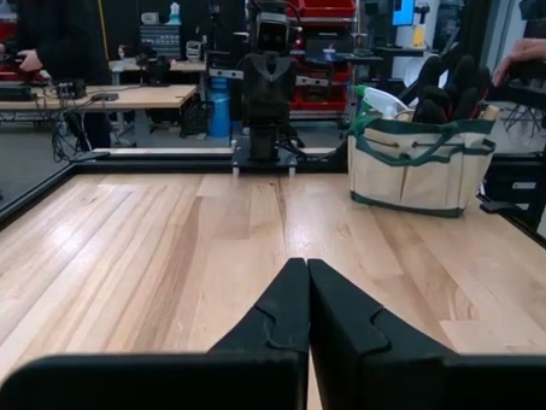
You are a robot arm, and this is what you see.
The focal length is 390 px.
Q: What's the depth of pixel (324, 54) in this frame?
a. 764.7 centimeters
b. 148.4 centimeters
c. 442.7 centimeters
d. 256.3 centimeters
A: c. 442.7 centimeters
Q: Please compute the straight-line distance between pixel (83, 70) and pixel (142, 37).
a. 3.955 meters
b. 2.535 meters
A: b. 2.535 meters
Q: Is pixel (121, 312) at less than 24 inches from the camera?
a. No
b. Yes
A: b. Yes
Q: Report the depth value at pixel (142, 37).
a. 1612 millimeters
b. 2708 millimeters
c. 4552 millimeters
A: c. 4552 millimeters
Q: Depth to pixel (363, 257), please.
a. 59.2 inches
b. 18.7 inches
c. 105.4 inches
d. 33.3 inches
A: b. 18.7 inches
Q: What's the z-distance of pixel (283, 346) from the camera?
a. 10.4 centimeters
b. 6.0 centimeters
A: b. 6.0 centimeters
